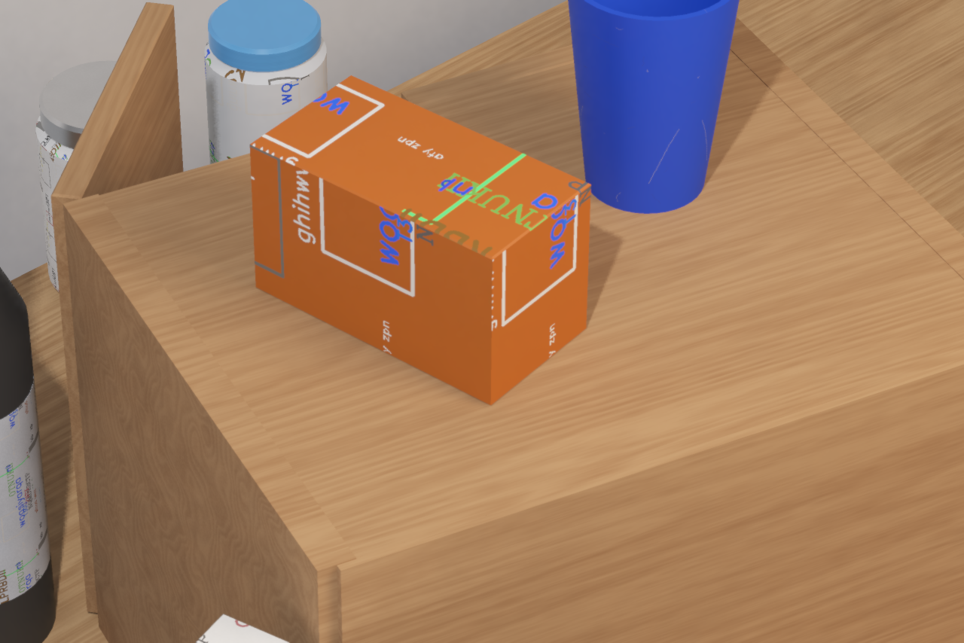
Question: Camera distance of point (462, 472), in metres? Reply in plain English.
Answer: The distance between the lens and point (462, 472) is 1.37 metres.

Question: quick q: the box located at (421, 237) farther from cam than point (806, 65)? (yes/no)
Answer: no

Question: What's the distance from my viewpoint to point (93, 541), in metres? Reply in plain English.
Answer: In camera coordinates, point (93, 541) has a depth of 1.63 metres.

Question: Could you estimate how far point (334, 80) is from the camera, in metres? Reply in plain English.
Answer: The estimated depth of point (334, 80) from the camera is 2.34 metres.

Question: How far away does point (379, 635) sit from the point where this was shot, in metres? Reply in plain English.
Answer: The distance between the camera and point (379, 635) comes out to 1.35 metres.

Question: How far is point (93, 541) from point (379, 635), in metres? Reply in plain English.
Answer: Taking depth into account, point (93, 541) and point (379, 635) are 0.32 metres apart.

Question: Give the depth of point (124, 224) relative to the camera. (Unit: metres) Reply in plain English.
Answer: The range from the camera to point (124, 224) is 1.50 metres.

